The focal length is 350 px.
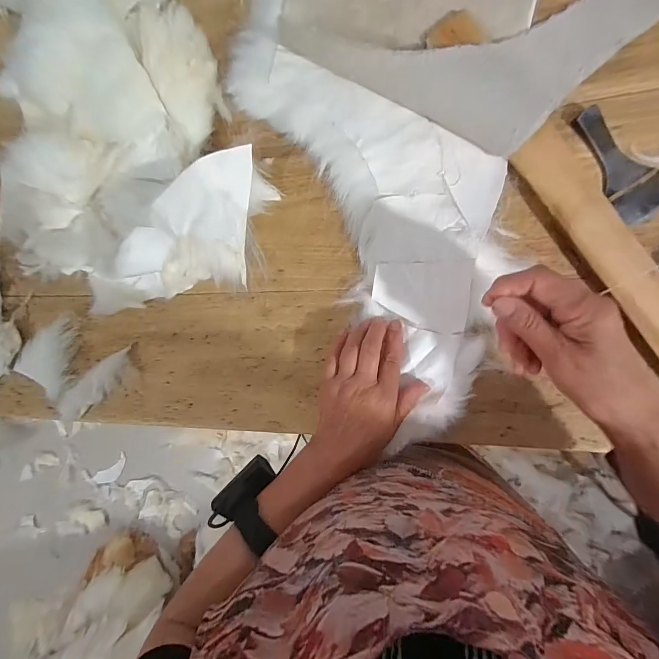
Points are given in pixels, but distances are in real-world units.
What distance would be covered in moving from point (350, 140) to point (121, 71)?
25.0 centimetres

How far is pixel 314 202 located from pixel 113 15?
272 mm

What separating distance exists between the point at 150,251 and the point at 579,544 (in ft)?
5.310

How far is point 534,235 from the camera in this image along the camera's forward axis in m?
0.387

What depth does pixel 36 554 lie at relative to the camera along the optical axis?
139.7cm

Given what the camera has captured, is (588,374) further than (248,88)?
No

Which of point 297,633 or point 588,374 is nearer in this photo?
point 297,633

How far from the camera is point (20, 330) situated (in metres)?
0.432

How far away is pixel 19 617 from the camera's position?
1.381 metres

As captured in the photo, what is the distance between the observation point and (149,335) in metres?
0.418

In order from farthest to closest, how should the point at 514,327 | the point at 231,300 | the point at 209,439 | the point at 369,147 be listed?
the point at 209,439
the point at 231,300
the point at 369,147
the point at 514,327

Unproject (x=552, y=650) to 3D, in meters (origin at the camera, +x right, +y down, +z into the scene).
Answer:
(0.119, 0.171, 0.195)

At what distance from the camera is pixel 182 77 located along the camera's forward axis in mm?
368

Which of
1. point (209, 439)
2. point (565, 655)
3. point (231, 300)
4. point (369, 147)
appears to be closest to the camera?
point (565, 655)

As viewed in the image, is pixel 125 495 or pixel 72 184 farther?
pixel 125 495

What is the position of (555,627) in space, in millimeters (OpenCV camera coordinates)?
(127, 169, 207)

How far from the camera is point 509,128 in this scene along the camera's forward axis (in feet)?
1.108

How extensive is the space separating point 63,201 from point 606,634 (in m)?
0.600

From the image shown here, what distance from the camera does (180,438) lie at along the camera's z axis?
126.0cm

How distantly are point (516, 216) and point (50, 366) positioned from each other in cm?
57.3

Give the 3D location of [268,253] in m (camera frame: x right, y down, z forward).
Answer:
(-0.072, -0.089, 0.408)

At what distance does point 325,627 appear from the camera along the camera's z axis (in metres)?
0.200

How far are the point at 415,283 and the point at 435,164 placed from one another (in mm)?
128
